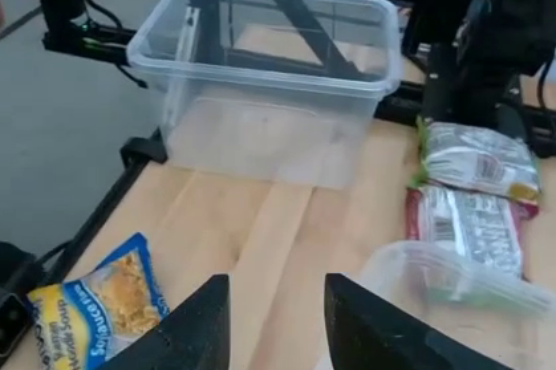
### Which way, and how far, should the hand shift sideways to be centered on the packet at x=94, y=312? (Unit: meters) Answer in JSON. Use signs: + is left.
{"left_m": 0.131}

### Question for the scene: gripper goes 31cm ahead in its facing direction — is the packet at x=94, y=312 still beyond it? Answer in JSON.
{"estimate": false}

